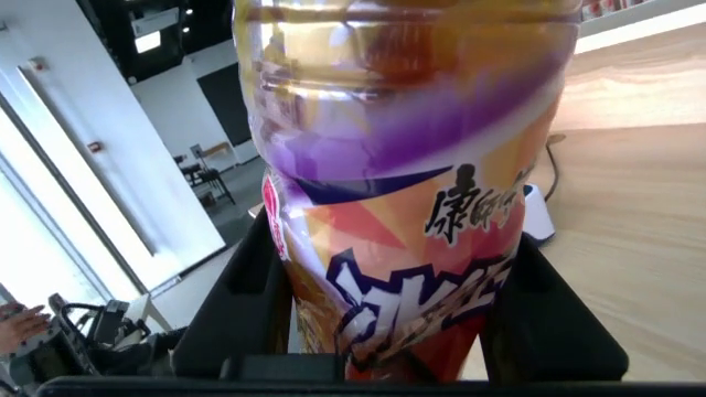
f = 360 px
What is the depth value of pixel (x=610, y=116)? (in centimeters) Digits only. 60
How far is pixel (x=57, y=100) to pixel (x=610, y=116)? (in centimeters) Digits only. 325
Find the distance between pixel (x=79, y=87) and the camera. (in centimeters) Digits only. 263
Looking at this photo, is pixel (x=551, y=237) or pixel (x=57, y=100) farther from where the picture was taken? pixel (x=57, y=100)
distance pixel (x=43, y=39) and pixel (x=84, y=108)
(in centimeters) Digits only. 50
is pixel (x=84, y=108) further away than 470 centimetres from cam no
